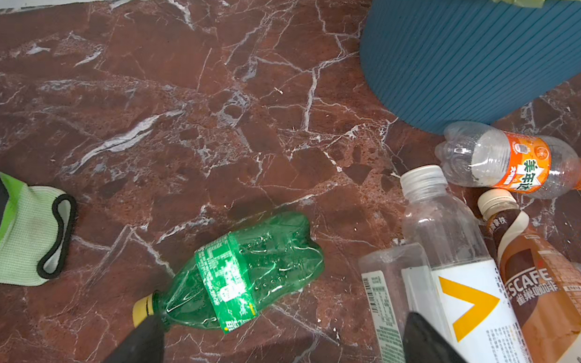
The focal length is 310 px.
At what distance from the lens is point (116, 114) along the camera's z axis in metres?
0.333

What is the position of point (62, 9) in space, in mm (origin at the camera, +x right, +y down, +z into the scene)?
(-281, -198, 364)

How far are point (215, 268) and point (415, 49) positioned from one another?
0.841 feet

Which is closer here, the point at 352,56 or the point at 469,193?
the point at 469,193

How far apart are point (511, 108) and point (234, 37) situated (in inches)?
12.61

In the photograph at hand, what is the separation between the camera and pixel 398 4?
281 millimetres

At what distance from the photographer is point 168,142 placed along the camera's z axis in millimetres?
331

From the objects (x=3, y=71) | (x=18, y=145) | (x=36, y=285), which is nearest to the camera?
(x=36, y=285)

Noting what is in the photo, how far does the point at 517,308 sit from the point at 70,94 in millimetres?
467

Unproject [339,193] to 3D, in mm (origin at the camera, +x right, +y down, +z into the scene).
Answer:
(52, 10, 339)

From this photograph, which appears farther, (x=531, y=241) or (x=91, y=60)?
(x=91, y=60)

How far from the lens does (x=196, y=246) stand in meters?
0.307

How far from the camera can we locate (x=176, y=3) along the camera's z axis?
0.386m

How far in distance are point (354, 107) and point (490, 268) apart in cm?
20.2

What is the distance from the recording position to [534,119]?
399 mm

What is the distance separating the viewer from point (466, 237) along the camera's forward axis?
277mm

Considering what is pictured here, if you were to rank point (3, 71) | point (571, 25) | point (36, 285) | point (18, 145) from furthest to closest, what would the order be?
point (3, 71) → point (18, 145) → point (36, 285) → point (571, 25)

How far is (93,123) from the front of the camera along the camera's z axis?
32.7 centimetres

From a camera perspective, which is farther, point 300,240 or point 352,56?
point 352,56

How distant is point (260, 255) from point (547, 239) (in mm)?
315

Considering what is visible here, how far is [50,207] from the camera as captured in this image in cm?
29.3

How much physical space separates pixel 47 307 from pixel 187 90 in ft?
0.760

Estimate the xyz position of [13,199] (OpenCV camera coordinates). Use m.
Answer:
(-0.256, 0.014, 0.286)
